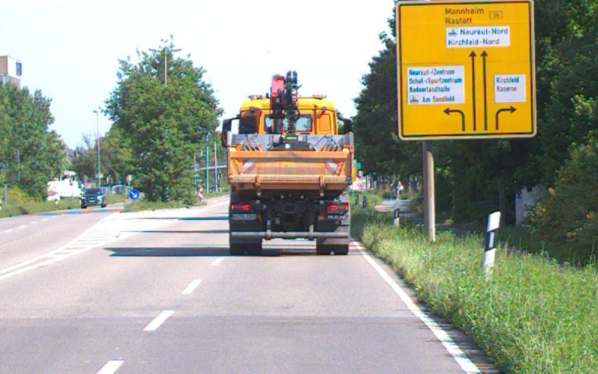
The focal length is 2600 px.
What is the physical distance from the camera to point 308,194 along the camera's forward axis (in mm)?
52451

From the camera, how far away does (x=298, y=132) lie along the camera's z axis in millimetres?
55961

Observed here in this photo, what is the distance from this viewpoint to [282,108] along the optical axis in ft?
188

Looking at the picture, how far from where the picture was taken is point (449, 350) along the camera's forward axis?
23.7 meters

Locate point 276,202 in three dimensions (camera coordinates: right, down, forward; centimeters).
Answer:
(-45, 32, 5247)

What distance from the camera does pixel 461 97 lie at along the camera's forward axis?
200 ft

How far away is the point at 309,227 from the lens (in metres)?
53.5

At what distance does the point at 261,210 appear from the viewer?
5239 cm

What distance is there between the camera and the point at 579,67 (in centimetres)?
7253

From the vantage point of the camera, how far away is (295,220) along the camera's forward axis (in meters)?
52.5
